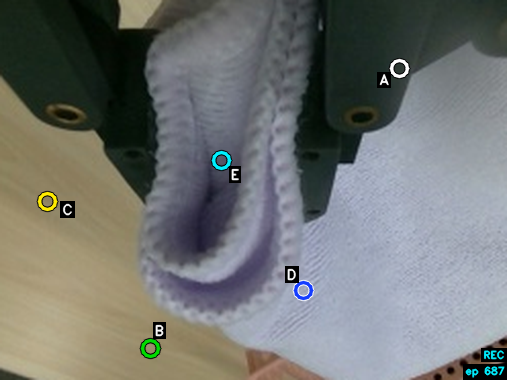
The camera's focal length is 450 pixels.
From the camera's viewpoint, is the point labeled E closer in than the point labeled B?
Yes
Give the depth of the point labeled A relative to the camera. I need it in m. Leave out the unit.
0.060
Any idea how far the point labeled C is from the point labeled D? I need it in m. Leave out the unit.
0.206
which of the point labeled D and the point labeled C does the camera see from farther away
point labeled C
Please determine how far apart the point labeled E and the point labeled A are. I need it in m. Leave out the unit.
0.042
